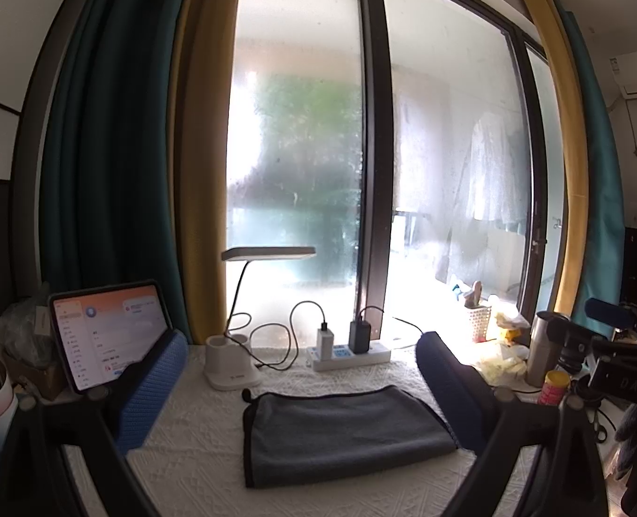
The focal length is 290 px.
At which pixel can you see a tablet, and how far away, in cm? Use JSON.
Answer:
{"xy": [108, 331], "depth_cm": 40.0}

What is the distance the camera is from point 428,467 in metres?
0.296

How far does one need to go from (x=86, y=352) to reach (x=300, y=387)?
1.303 feet

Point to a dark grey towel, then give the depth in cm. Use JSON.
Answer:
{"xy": [343, 434], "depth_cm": 36.8}

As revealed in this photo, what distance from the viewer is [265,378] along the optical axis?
52.8 centimetres

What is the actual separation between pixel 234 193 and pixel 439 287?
27.45 inches

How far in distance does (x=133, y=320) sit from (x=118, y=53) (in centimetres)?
57.7

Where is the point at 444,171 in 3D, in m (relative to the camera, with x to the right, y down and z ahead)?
(0.405, -0.275, 0.833)

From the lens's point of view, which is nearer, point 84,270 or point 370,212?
point 84,270

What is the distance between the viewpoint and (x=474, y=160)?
2.848ft

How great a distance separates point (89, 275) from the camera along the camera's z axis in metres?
0.492

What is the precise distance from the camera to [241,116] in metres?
0.672

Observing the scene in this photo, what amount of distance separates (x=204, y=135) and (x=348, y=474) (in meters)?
0.610

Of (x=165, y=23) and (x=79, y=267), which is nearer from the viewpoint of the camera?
(x=165, y=23)

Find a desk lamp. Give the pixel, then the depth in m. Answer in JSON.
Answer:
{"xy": [235, 364], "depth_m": 0.514}

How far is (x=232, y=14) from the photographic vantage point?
441 millimetres

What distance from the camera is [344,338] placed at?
2.478 feet

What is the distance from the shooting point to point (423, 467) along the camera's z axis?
29.7 cm

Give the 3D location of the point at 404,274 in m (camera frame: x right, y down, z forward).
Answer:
(0.261, 0.050, 0.846)

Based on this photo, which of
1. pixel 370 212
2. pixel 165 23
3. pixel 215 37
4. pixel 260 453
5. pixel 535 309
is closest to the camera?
pixel 260 453
